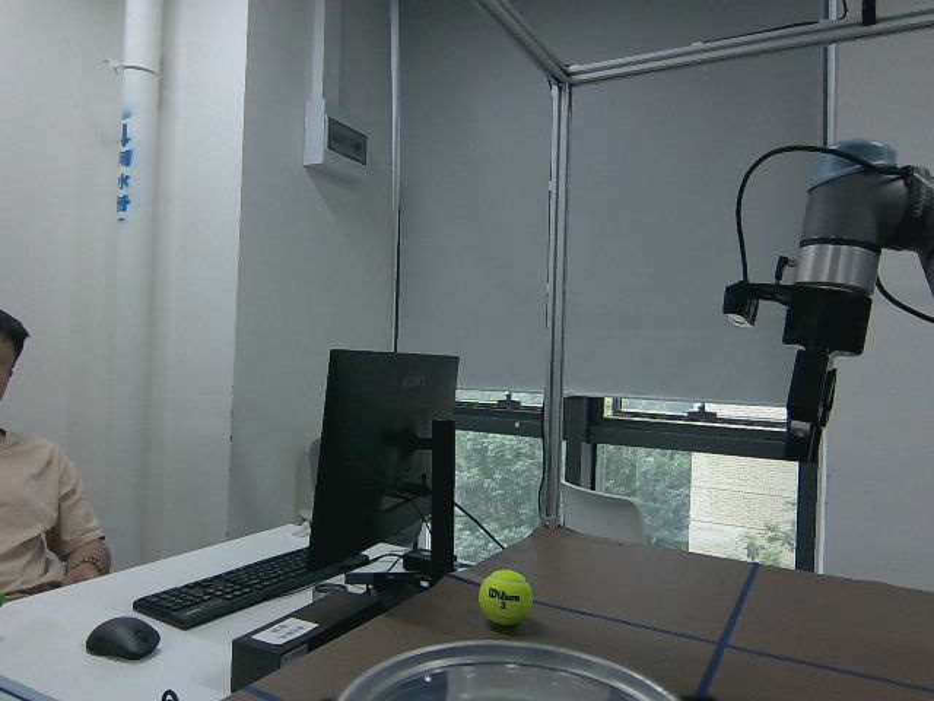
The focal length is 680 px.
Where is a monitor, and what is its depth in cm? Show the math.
Pixel: (387, 427)
Edges: (381, 541), (385, 352)
Span in pixels = √((385 − 381)² + (541 − 352)²) = 189 px
Actual span ≈ 31.2 cm
Depth = focal length × actual span ÷ span in pixels = 680 × 31.2 ÷ 189 = 112.3 cm
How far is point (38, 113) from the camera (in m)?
2.227
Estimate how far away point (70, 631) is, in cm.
102.5
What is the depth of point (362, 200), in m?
2.842
